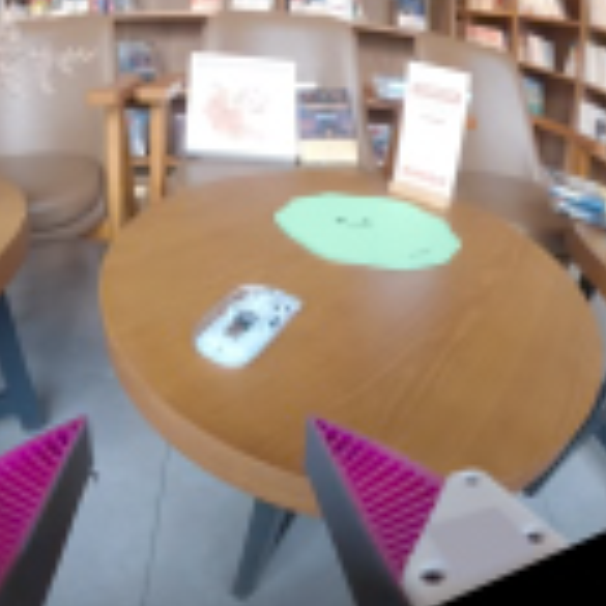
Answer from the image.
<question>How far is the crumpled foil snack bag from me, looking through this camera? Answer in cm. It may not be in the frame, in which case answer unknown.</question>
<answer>unknown</answer>
